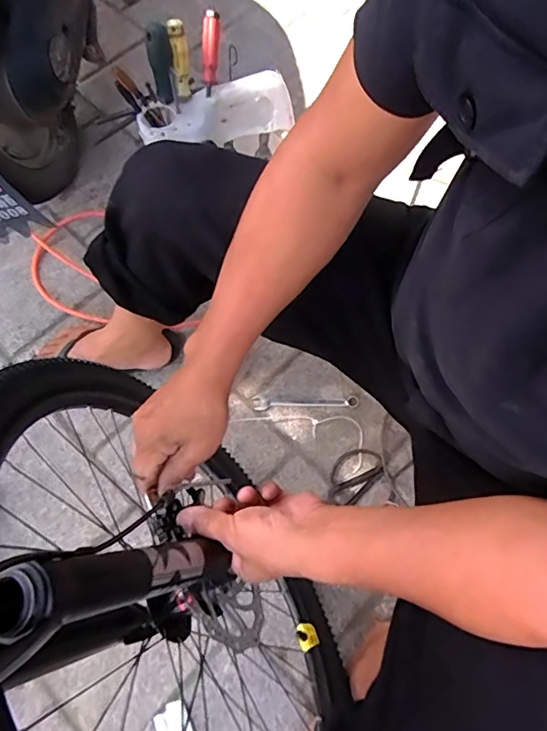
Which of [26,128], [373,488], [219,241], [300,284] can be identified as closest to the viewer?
[300,284]

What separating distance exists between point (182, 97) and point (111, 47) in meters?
0.64

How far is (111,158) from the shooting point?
1.12 m

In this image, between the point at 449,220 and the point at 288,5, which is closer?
the point at 449,220

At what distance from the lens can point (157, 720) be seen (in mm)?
770

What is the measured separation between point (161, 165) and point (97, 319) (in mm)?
491

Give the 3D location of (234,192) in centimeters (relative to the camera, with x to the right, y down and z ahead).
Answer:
(-4.1, -18.9, 54.0)

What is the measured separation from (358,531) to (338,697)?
1.222 ft

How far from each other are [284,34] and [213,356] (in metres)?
1.08

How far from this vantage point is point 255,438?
90.3cm

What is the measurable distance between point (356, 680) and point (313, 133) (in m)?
0.66

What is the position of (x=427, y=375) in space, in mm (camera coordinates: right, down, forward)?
(117, 7, 370)

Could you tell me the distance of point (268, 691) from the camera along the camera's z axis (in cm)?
76.9

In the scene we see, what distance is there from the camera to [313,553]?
43.7 centimetres

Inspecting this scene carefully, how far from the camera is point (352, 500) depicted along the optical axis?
854 mm

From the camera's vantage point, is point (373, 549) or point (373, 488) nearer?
point (373, 549)

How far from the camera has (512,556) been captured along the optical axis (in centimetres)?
33.5

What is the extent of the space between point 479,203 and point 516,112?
76 millimetres

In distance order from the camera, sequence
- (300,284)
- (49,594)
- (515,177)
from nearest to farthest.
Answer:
(515,177) < (49,594) < (300,284)

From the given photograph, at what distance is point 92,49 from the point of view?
3.235 feet

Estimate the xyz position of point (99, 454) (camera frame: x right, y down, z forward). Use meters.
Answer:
(-0.300, 0.151, 0.918)

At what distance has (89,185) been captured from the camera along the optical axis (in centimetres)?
110.7

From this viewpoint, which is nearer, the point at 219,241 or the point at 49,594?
the point at 49,594
